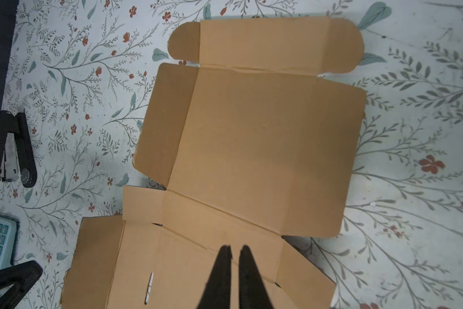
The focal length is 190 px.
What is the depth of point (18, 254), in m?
0.366
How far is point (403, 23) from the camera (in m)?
0.170
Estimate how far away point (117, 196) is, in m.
0.284
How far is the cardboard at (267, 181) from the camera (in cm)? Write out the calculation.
Actual span ~ 24.6 cm
Opposite edges: (133, 159), (346, 194)
Span in pixels = sqrt((346 - 133)**2 + (194 - 159)**2) = 216 px
Depth = focal length * actual span / span in pixels = 190 * 24.6 / 216 = 21.6 cm
